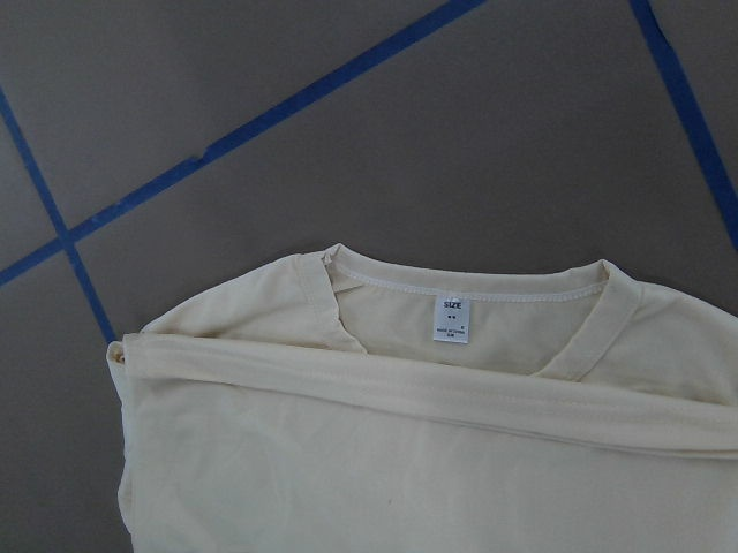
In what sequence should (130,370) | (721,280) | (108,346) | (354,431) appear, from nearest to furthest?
(721,280)
(354,431)
(130,370)
(108,346)

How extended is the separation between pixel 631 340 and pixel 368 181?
0.558ft

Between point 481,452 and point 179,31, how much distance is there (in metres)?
0.318

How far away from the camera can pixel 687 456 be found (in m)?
0.269

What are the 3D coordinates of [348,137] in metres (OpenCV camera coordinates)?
(-0.013, -0.081, 0.315)

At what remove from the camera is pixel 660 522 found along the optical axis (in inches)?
10.93

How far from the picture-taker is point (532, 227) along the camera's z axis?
29.5 centimetres

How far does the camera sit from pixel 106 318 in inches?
15.10

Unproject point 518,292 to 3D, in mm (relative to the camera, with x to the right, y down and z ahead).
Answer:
(83, 10, 299)

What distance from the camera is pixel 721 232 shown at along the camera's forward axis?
0.268m

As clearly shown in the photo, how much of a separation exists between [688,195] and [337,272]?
0.194 meters

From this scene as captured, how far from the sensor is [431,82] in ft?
0.980

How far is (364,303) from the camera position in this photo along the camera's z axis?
12.78 inches

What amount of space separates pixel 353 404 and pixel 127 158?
0.222 m

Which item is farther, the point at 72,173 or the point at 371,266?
the point at 72,173

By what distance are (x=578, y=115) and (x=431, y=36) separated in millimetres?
91

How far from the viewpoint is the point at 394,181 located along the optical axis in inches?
12.27

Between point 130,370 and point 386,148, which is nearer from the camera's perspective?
point 386,148

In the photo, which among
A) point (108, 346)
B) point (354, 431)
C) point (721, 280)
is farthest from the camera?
point (108, 346)

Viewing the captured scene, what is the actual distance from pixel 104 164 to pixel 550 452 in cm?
33.9

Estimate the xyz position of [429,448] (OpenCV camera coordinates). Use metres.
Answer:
(0.036, 0.105, 0.322)

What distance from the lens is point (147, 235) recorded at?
36.1 cm
